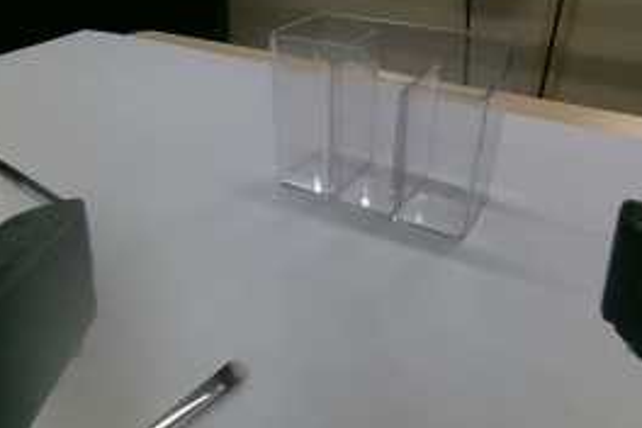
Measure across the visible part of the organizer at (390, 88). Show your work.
Real size: about 11.4 cm
Edges: (370, 211), (395, 23)
Size in the image = sqrt((395 - 370)^2 + (211 - 23)^2) = 190 px
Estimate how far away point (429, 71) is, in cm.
30.9
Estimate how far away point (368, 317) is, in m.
0.246
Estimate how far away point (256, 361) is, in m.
0.225
